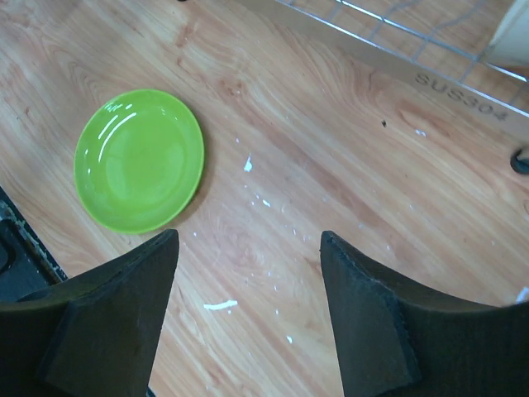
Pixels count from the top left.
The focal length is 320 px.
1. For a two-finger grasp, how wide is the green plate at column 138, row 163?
Looks like 15.0 centimeters.
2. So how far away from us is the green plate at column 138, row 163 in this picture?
About 34.0 centimeters.
